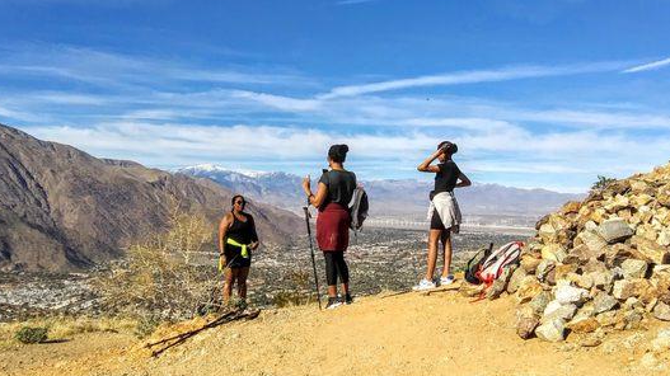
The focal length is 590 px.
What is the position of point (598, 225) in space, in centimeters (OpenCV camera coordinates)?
(390, 56, 867)

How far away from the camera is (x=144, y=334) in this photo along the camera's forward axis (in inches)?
430

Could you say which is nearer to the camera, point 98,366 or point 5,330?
point 98,366

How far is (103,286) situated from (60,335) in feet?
15.6

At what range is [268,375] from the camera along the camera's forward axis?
7600mm

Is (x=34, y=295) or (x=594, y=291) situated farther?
(x=34, y=295)

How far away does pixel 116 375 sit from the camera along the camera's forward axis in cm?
852

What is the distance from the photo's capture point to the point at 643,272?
7.23 meters

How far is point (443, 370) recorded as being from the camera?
6.93 m

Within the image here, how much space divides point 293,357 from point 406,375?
1755mm

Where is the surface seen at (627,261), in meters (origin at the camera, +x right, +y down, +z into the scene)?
(3.74, 0.94, 7.48)

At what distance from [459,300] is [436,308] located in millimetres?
484

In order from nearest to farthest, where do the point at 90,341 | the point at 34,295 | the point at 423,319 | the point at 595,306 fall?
the point at 595,306, the point at 423,319, the point at 90,341, the point at 34,295

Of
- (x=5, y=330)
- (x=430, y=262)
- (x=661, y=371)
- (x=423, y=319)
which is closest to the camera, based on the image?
(x=661, y=371)

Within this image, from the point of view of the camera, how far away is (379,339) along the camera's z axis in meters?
8.04

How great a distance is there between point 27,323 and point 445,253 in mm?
14295

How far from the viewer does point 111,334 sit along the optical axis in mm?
15113

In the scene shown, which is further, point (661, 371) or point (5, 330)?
point (5, 330)

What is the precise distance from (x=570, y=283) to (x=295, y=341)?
3.87m

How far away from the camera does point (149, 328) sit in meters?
11.1

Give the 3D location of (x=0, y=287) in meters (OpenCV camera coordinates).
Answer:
(-41.38, 12.37, 74.09)

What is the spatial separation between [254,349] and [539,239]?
4815mm

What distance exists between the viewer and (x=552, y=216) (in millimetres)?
9783
